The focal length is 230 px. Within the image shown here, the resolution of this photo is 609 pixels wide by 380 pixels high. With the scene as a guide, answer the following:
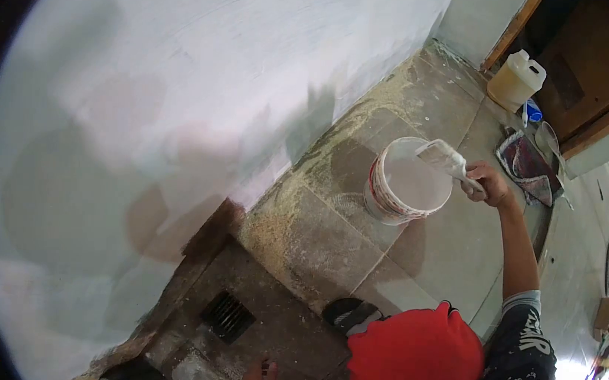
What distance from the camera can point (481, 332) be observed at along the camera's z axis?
1.492ft

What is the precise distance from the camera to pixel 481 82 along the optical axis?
75.4 cm

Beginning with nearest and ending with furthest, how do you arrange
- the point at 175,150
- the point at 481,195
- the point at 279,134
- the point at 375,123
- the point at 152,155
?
the point at 152,155 < the point at 175,150 < the point at 481,195 < the point at 279,134 < the point at 375,123

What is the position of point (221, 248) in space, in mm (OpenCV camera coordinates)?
(-257, 175, 653)

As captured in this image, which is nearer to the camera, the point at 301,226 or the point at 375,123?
the point at 301,226

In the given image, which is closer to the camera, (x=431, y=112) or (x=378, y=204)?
(x=378, y=204)

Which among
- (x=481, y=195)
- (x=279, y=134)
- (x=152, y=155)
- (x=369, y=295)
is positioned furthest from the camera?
(x=369, y=295)

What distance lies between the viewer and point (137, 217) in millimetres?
271

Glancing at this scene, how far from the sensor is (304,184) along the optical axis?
2.106ft

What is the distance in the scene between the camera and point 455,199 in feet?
1.991

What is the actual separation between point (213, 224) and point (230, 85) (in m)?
0.339

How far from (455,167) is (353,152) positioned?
0.350 m

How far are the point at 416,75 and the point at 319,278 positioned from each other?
83.7 centimetres

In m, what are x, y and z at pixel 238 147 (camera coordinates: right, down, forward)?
(-0.118, -0.076, 0.389)

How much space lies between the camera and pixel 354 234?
1.959 feet

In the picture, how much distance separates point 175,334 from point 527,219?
1.360 metres

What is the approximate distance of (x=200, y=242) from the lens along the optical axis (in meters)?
0.502

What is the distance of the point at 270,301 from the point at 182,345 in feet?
1.237

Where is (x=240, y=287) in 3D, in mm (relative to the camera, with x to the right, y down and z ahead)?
(-196, 290, 622)

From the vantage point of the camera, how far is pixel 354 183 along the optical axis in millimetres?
637

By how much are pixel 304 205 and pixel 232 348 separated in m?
0.511

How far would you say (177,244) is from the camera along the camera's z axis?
1.366 ft

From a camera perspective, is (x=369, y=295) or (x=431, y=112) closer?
(x=369, y=295)
